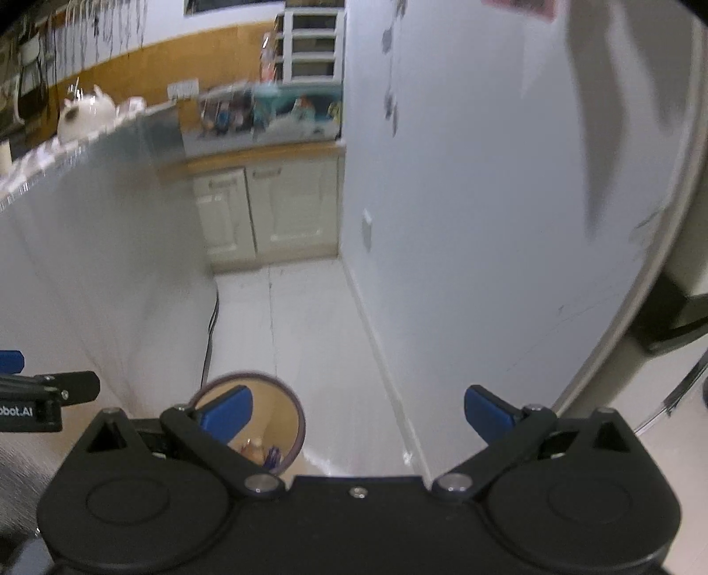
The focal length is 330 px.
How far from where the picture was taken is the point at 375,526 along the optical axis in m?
0.045

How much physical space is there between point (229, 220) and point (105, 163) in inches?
29.51

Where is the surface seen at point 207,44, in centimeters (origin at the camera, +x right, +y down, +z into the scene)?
(-75.1, -128.0, 108.7)

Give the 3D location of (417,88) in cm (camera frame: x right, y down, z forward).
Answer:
(9.8, -37.8, 47.5)

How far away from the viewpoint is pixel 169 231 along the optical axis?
0.761m

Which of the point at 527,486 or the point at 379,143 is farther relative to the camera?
the point at 379,143

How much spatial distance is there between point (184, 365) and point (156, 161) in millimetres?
541

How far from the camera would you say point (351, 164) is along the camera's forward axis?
104.3cm

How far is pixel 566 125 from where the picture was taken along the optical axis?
0.214 m

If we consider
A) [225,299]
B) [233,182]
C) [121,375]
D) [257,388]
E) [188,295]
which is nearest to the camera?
[121,375]

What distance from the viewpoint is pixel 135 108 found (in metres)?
0.566

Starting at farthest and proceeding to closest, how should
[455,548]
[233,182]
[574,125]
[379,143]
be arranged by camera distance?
[233,182], [379,143], [574,125], [455,548]

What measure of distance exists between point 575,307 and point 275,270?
49.17 inches

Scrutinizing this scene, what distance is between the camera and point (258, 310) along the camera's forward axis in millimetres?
1172

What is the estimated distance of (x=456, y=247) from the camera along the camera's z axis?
1.517 feet

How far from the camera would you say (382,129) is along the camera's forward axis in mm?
688

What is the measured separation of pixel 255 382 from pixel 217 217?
2.549 ft

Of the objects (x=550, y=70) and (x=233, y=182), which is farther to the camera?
(x=233, y=182)

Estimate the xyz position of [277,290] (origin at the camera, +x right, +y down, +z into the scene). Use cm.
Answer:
(-32.8, -6.2, 125.8)

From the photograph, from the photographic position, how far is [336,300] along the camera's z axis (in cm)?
122.9

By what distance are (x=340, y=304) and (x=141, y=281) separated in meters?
0.743

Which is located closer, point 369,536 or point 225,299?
point 369,536

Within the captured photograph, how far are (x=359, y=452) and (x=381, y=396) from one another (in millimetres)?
190
